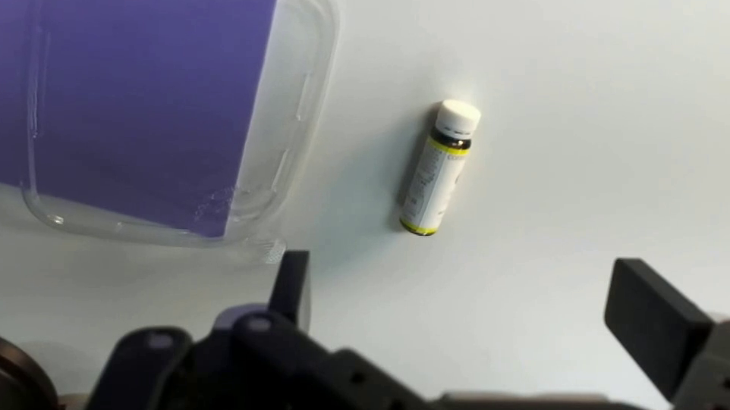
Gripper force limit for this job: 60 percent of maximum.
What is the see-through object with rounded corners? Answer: It is a clear plastic container or tray.
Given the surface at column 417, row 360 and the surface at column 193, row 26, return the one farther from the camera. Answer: surface at column 417, row 360
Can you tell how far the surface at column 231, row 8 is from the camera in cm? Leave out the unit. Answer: 28.0
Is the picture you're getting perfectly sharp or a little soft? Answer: A little soft
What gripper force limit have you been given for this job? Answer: 60 percent of maximum
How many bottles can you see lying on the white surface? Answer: Just one
